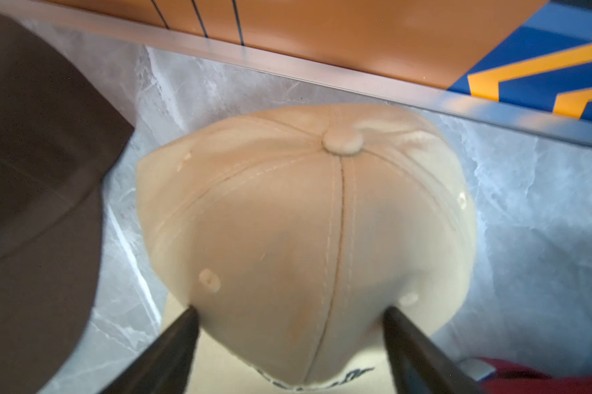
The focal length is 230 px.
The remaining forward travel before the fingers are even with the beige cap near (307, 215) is 0.008 m.
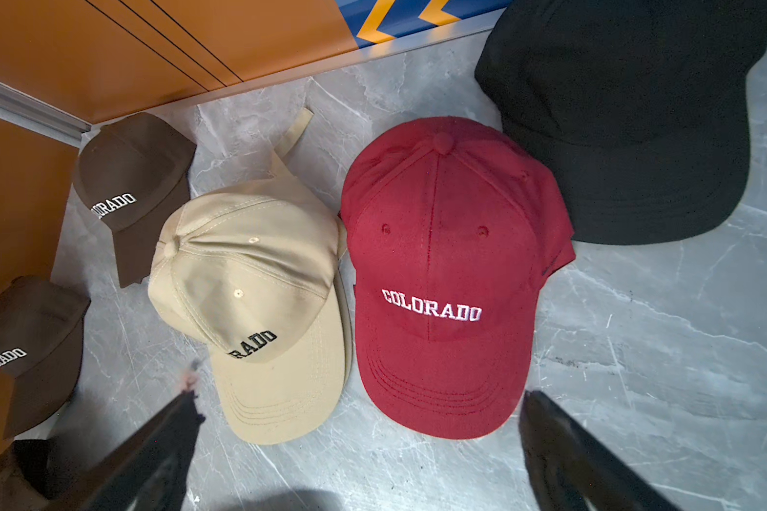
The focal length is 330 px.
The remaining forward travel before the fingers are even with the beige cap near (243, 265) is 0.190 m.
